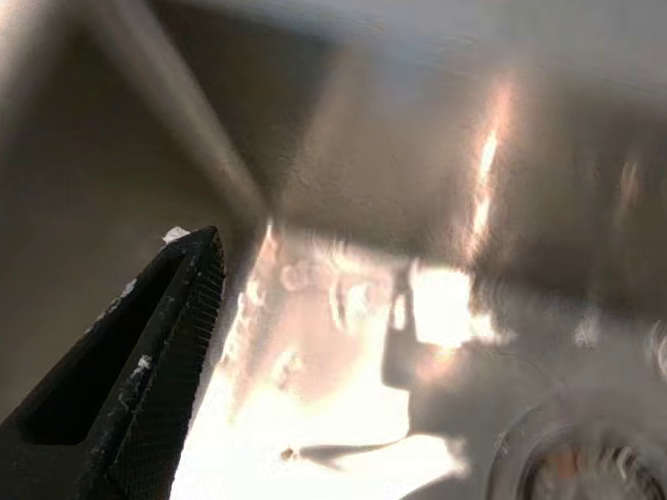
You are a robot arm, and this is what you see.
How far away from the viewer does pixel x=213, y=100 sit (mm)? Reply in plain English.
Approximately 300 millimetres.
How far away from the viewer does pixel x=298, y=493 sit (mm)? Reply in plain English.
Approximately 385 millimetres.
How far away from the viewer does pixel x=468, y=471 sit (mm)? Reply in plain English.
Approximately 377 millimetres.
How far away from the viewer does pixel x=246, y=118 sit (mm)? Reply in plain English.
Approximately 308 millimetres.
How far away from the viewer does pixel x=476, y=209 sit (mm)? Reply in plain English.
Approximately 313 millimetres.
